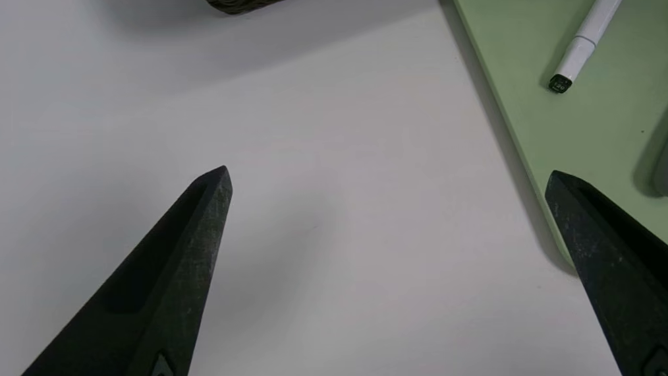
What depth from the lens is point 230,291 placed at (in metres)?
0.28

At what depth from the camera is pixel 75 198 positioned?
0.30m

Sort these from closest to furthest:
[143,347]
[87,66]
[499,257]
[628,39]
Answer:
[143,347]
[499,257]
[628,39]
[87,66]

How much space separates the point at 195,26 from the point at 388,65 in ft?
0.49

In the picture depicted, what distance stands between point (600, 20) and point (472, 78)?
93 millimetres

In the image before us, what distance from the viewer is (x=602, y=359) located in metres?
0.25

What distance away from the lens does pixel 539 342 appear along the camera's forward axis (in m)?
0.25

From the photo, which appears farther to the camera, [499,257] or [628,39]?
[628,39]

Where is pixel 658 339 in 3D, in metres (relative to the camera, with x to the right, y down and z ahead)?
(0.060, 0.028, 0.074)

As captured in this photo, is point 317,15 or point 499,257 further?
point 317,15

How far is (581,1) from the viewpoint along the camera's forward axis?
0.30 metres

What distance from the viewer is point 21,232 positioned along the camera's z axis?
0.30m

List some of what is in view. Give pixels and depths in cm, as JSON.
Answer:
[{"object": "tray", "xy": [592, 141], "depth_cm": 27.8}]

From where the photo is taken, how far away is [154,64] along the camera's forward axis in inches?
12.77

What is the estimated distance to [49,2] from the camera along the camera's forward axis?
34.7cm

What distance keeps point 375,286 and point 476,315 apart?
0.07 m

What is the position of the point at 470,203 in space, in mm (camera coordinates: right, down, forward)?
(91, 10, 278)

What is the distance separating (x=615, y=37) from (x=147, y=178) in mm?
347
